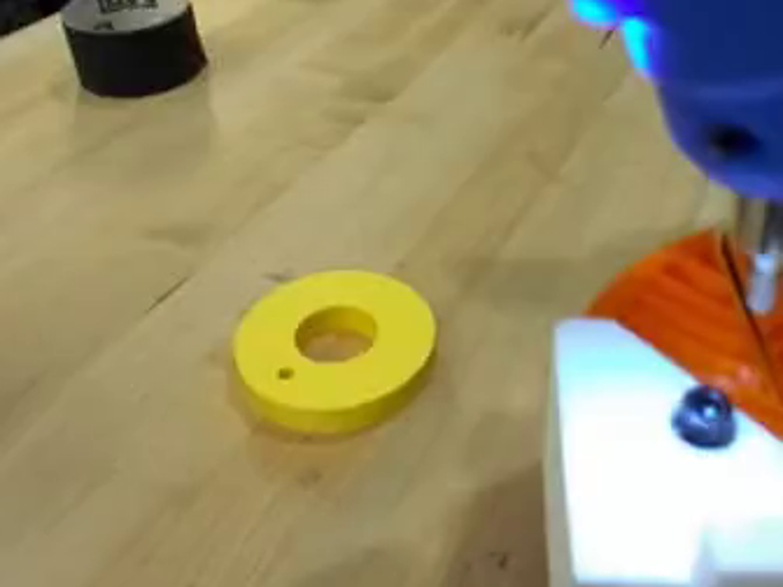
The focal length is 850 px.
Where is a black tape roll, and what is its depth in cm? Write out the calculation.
Pixel: (131, 22)
Opposite edges: (72, 57), (193, 24)
Apparent size = sqrt((193 - 72)^2 + (57 - 24)^2) = 125 px
Real size ≈ 8.3 cm
Depth = focal length * real size / apparent size = 850 * 8.3 / 125 = 56.4 cm
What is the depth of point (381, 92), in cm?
60.8
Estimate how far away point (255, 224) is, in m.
0.48
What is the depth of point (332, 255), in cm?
45.6
